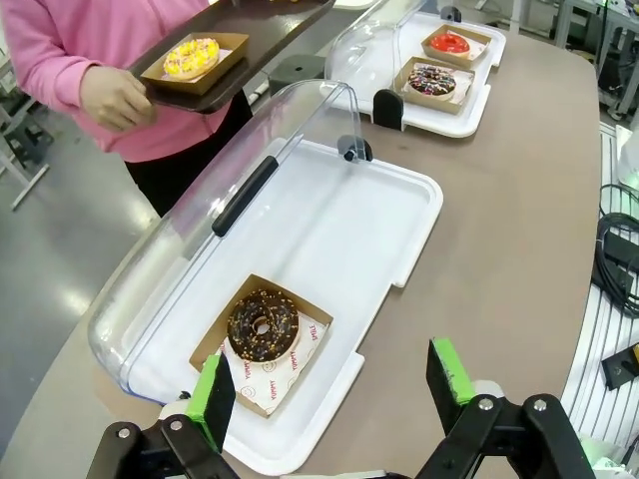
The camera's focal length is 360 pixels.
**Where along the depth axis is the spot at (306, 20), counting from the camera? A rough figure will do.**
51cm.

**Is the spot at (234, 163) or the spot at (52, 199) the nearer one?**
The spot at (234, 163).

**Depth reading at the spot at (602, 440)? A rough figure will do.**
40cm.

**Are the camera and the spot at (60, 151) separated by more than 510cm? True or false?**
False.

